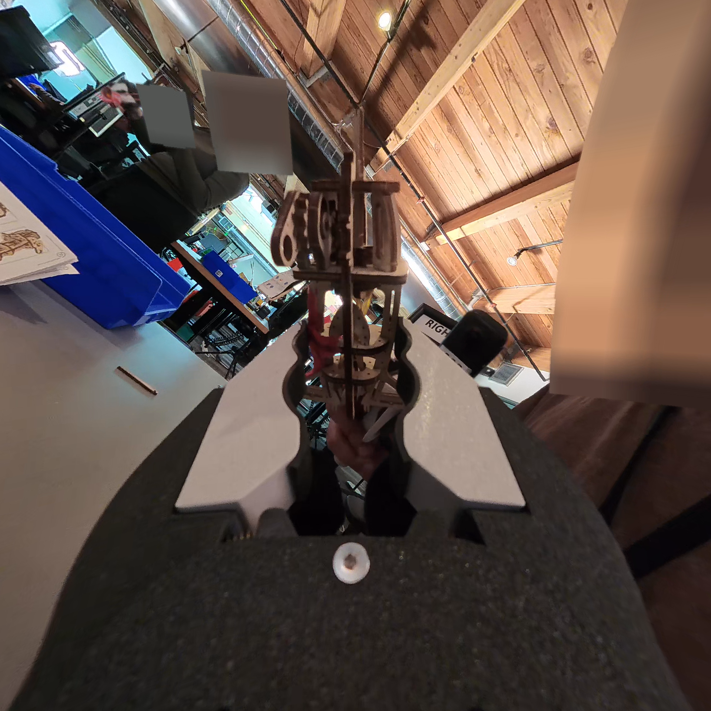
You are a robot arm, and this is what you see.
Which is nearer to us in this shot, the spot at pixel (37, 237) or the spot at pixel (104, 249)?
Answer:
spot at pixel (37, 237)
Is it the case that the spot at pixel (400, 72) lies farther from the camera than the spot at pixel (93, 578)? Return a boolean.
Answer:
true
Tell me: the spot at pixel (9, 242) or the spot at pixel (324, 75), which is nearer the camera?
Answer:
spot at pixel (9, 242)
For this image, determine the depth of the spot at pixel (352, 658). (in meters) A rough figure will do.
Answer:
0.04
